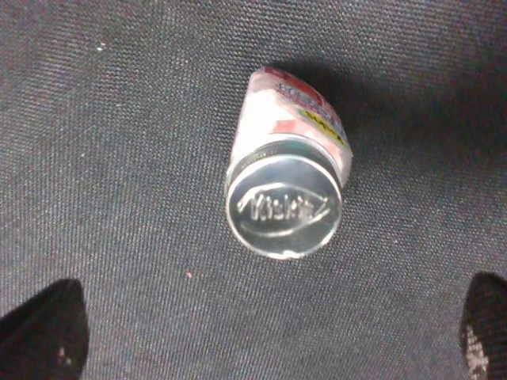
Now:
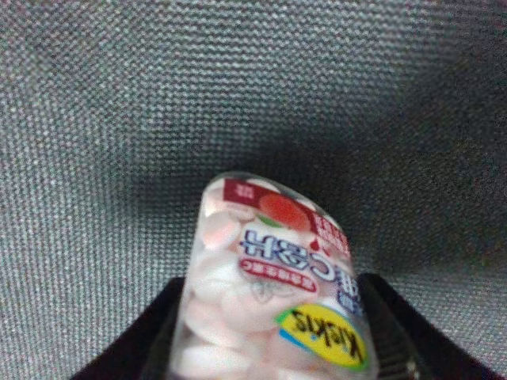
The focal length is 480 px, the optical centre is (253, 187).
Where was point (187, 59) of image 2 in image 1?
out of view
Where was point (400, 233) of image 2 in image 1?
[389, 132]
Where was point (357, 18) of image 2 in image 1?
out of view
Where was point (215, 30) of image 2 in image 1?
out of view
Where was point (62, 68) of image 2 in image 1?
out of view
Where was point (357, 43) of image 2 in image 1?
out of view
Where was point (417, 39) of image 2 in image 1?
out of view
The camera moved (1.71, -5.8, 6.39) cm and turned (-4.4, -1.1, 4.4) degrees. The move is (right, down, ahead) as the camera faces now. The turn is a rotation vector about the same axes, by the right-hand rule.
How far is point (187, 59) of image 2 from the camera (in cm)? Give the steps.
Same point in image 1: out of view, so can't triangulate
Depth ≈ 11.9 cm
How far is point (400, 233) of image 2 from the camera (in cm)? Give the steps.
Same point in image 1: (389, 132)
Lens distortion: small
Without the rotation = (389, 132) rotated by (4.4, 1.1, -4.4) degrees = (395, 83)
Shift in y = 83 - 233 = -150 px
Pixels from centre = 83 - 187 = -104 px
Depth = (focal length × move down - pixels from centre × move ahead) / shift = (480 × (-5.8) - (-104) × 6.39) / (-150) = (-2784 - (-664.56)) / (-150) = -2119.44 / (-150) = 14.1 cm
